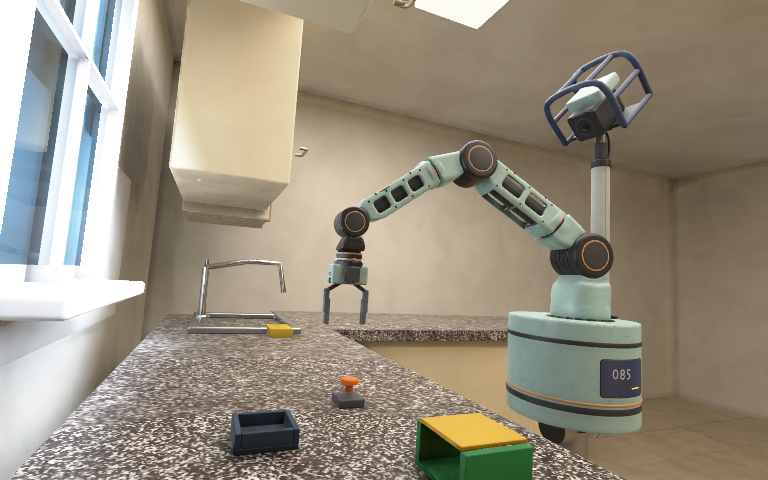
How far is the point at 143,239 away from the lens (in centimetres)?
241.2

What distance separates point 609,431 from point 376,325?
1.376 meters

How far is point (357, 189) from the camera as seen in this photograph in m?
3.379

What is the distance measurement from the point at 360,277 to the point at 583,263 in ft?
1.968

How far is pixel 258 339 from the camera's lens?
4.970 ft

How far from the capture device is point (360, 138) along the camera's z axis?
3.420 meters

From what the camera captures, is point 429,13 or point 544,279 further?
point 544,279

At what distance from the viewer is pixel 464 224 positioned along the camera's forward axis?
3.778m

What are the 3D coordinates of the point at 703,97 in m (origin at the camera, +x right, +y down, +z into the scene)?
(2.357, -1.051, 2.962)

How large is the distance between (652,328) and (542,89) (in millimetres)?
3400

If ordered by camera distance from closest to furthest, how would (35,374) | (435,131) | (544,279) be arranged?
(35,374) → (435,131) → (544,279)

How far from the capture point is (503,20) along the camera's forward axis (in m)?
2.242

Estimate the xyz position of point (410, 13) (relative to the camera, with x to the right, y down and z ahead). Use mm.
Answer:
(147, -1258, 2231)

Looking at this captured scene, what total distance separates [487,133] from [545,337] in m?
3.226

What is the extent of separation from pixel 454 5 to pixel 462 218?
6.549 feet

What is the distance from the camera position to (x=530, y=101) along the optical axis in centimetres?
319.4

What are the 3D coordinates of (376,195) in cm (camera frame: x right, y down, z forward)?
(-1.8, -10.7, 96.9)

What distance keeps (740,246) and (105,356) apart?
5708 millimetres

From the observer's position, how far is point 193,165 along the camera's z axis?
1364mm

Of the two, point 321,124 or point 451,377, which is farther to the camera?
point 321,124

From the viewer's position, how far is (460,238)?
3.751 m

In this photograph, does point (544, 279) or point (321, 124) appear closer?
point (321, 124)

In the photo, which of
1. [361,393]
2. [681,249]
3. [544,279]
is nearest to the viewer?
[361,393]
